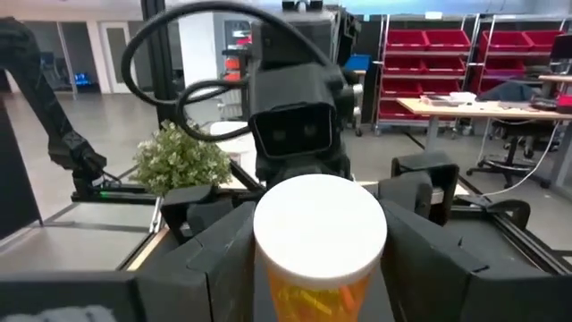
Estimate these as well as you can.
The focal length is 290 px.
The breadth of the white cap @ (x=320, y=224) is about 4.2 centimetres.
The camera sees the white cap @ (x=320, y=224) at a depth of 9.5 centimetres.
